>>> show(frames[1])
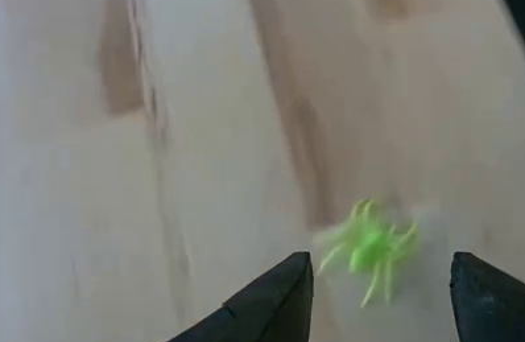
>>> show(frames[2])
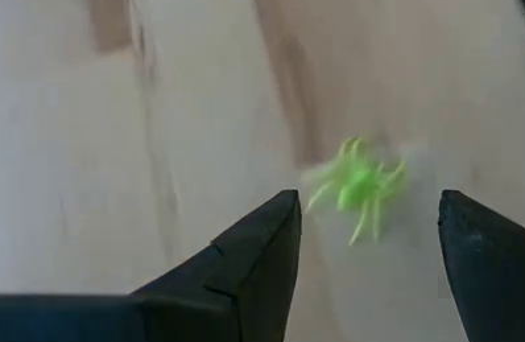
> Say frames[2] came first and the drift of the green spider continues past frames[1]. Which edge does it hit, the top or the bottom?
The bottom.
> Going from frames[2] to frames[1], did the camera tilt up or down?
Up.
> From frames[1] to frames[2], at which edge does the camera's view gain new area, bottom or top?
Bottom.
